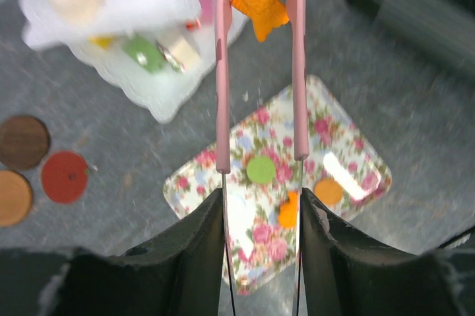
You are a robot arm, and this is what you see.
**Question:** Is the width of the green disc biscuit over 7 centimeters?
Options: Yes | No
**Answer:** No

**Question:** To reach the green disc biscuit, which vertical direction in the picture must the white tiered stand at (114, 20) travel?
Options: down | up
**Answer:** down

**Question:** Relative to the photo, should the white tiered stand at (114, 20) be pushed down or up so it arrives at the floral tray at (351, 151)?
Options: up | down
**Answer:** down

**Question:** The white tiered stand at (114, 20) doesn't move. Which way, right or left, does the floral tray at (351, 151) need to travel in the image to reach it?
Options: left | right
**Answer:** left

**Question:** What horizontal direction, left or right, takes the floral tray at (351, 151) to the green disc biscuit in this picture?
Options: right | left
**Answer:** left

